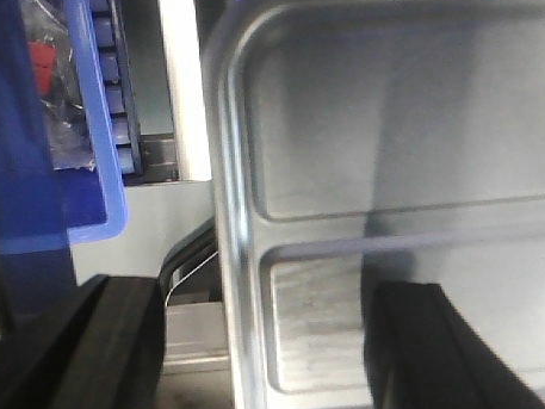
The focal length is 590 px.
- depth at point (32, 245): 12.8 centimeters
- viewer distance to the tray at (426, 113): 11.4 centimeters
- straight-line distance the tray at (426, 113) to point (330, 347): 5.4 centimeters
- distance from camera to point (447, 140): 11.6 centimeters
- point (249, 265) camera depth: 11.9 centimeters
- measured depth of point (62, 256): 15.1 centimeters
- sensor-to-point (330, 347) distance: 13.0 centimeters
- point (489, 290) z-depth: 12.6 centimeters
